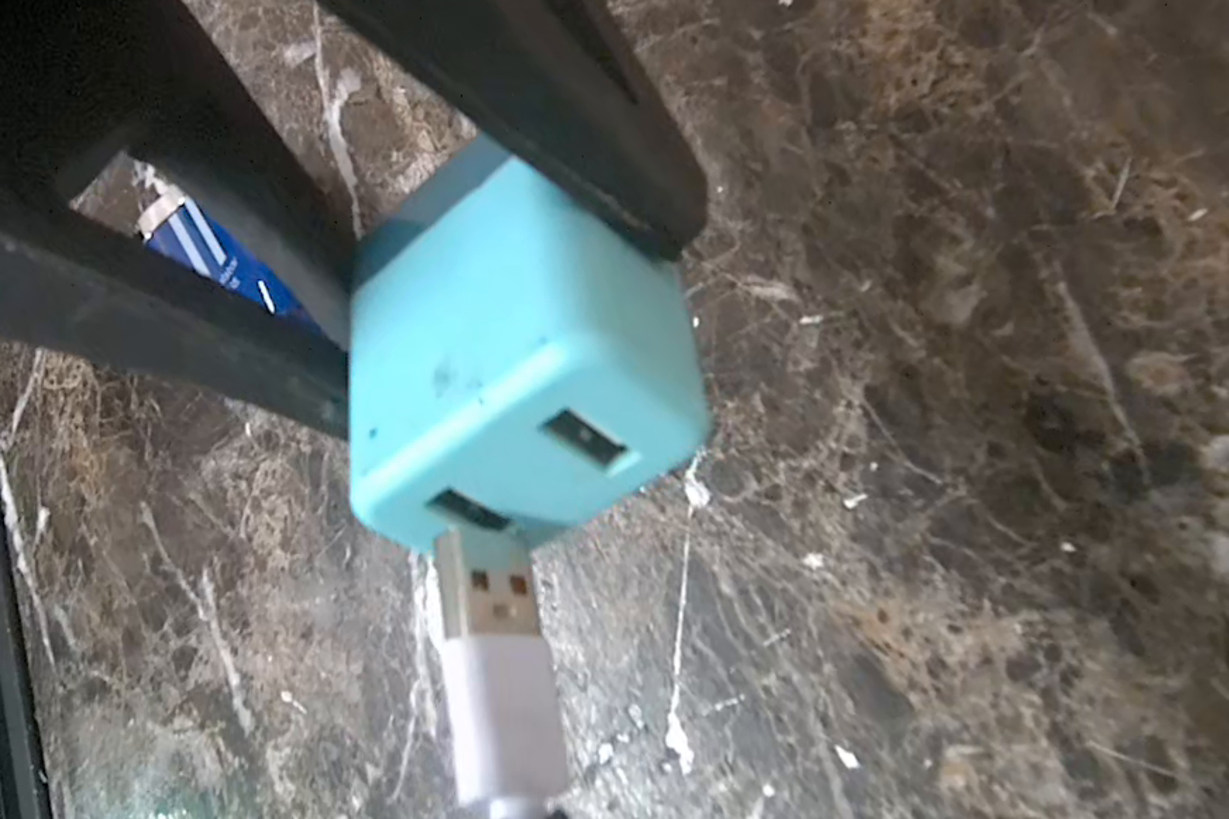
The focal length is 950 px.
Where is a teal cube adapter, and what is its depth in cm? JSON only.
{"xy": [527, 405], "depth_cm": 10.0}
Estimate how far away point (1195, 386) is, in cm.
16.4
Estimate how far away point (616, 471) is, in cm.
10.9
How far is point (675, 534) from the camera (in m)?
0.207
